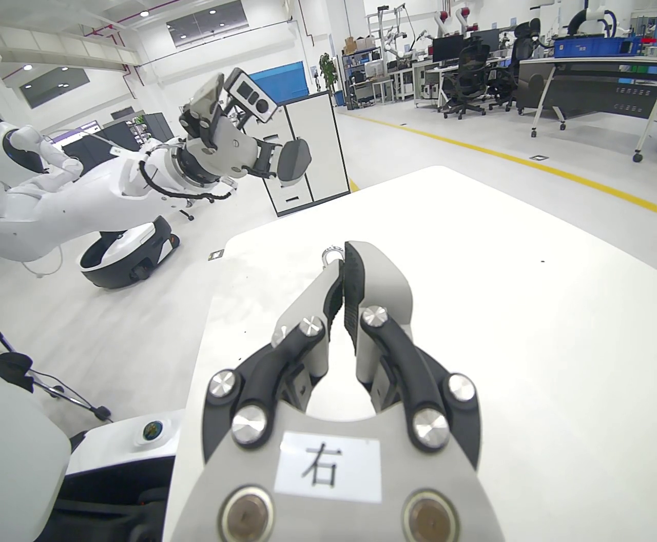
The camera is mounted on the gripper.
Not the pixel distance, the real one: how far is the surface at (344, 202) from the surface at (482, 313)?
~0.414 meters
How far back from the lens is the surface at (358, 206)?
~0.570 meters
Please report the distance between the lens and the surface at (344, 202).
~0.607 meters
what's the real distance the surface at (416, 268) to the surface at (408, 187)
~0.285 meters
